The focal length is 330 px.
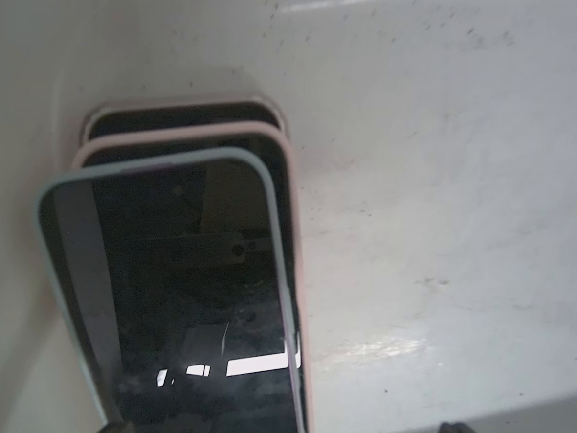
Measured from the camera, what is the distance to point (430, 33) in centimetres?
13.9

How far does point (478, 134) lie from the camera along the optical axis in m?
0.152

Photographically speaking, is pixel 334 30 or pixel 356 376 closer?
pixel 334 30

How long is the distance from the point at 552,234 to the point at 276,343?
0.148m

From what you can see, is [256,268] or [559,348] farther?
[559,348]

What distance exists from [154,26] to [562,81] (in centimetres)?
17.0

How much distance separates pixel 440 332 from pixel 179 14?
6.96 inches

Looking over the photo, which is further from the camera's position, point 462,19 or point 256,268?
point 462,19

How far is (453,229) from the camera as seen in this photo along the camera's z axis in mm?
159

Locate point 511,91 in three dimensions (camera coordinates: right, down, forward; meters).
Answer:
(0.095, -0.049, 0.150)

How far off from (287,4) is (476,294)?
150 mm

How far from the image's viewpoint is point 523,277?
0.561 ft

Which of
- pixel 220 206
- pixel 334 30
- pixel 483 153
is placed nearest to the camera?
pixel 220 206

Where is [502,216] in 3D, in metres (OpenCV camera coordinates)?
(0.102, 0.001, 0.162)

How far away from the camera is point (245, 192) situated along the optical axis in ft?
0.367

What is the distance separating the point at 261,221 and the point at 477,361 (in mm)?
147

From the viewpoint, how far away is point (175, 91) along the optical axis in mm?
126

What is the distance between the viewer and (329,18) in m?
0.131

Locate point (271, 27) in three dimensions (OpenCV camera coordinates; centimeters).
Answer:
(-0.7, -6.5, 12.8)

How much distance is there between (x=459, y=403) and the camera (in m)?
0.181

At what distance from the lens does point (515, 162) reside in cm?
15.8

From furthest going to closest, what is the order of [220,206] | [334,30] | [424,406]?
[424,406] > [334,30] > [220,206]

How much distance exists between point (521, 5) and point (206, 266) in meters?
0.157
